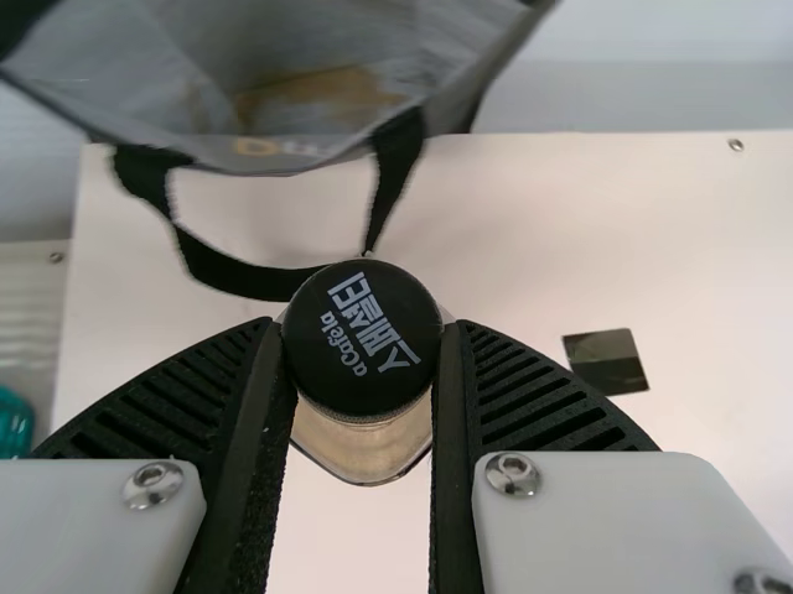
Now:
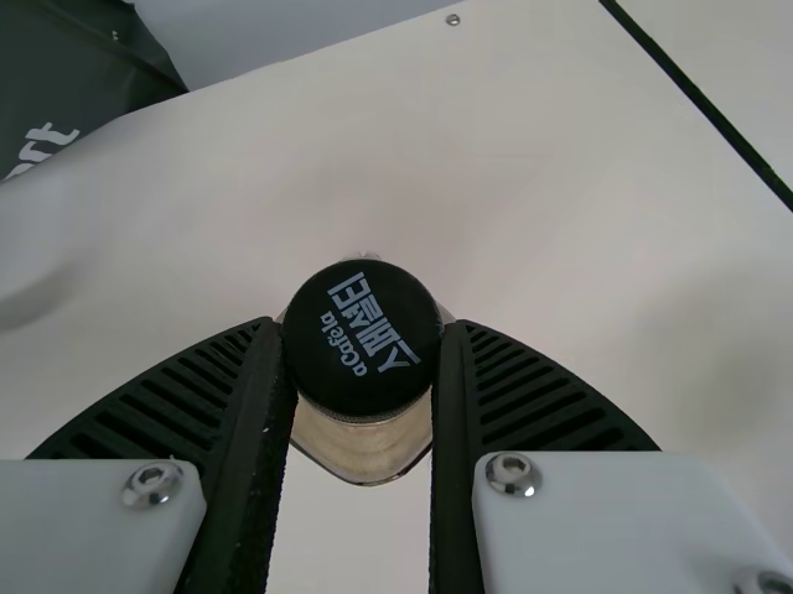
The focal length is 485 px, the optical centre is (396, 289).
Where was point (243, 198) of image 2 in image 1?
[526, 240]
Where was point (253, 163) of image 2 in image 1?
[540, 213]
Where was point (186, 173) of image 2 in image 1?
[484, 202]
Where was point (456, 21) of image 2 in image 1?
[739, 147]
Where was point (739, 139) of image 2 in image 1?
out of view
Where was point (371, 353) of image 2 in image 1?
moved
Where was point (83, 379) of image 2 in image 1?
hidden
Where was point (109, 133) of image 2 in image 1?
[429, 146]
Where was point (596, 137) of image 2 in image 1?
out of view
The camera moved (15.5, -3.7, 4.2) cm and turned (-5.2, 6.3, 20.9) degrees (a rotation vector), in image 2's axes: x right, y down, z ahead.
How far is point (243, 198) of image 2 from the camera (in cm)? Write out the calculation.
In image 1: (526, 240)
Lens distortion: small
Corrected for the turn = (526, 240) rotated by (5.2, -6.3, -20.9) degrees = (439, 164)
Disparity in x = 439 - 243 = 196 px
Pixels from centre = 439 - 396 = 43 px
Depth = (focal length * move right - pixels from centre * move ahead) / disparity = (485 * 15.5 - 43 * 4.2) / 196 = (7517.5 - 180.6) / 196 = 7336.9 / 196 = 37.4 cm
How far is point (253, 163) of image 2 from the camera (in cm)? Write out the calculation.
In image 1: (540, 213)
Lens distortion: small
Corrected for the turn = (540, 213) rotated by (5.2, -6.3, -20.9) degrees = (443, 133)
Disparity in x = 443 - 253 = 190 px
Pixels from centre = 443 - 396 = 47 px
Depth = (focal length * move right - pixels from centre * move ahead) / disparity = (485 * 15.5 - 47 * 4.2) / 190 = (7517.5 - 197.4) / 190 = 7320.1 / 190 = 38.5 cm
